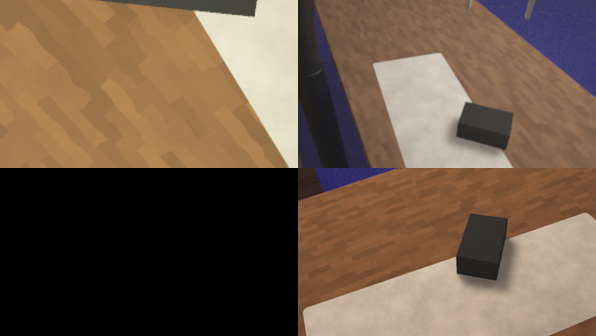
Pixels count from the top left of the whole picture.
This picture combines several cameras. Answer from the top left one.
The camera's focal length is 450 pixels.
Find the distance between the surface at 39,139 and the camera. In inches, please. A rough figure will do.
17
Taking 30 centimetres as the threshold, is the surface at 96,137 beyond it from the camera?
Yes.
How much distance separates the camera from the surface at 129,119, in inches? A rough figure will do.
16
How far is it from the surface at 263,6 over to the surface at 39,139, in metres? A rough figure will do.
0.23
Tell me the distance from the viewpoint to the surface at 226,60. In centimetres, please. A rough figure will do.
38
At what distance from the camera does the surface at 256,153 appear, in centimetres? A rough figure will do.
41
